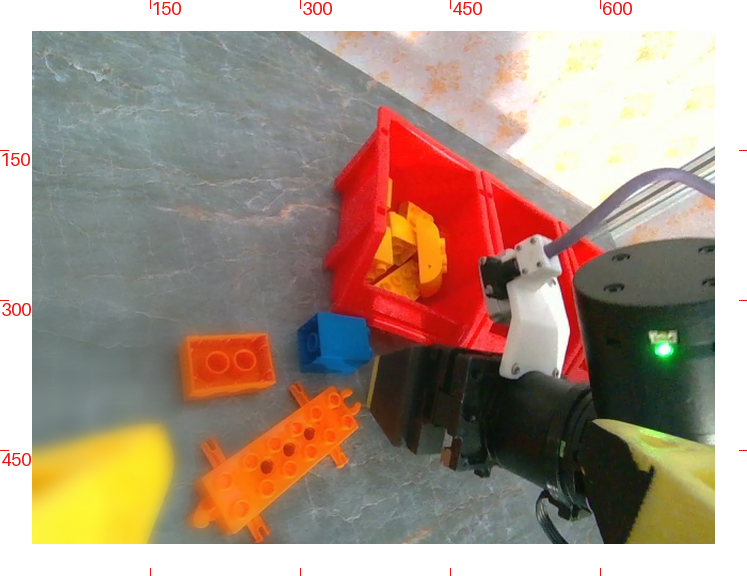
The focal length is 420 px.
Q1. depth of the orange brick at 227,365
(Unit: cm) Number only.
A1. 23.6

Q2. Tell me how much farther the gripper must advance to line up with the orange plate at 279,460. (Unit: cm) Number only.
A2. 9.8

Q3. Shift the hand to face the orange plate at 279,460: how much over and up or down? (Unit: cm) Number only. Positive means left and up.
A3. [5.2, -11.6]

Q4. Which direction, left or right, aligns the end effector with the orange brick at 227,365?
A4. left

